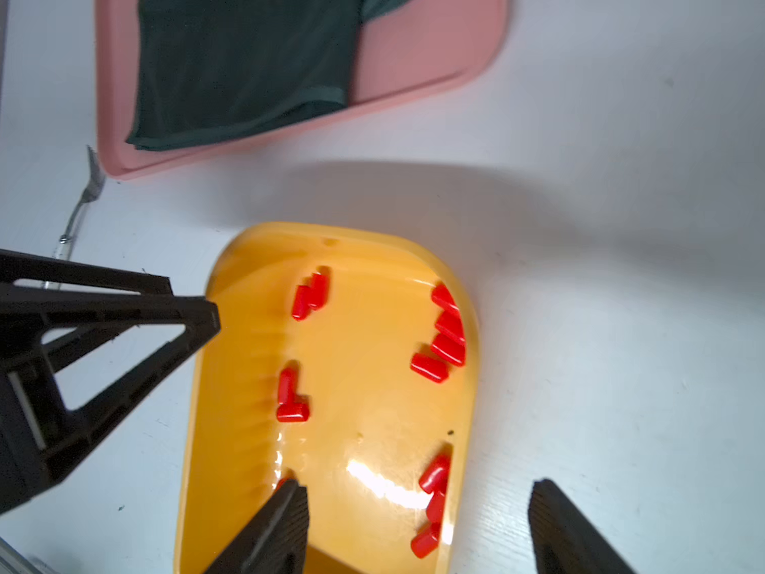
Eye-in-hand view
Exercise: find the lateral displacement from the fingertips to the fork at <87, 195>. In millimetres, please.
left 332

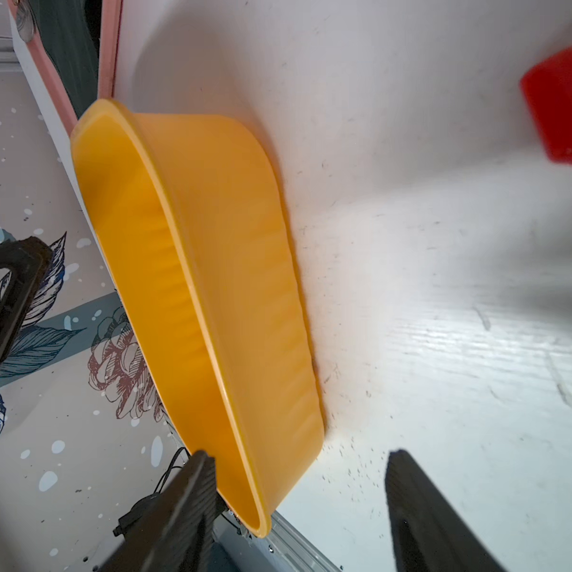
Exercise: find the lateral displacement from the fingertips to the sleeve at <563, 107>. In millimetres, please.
right 62

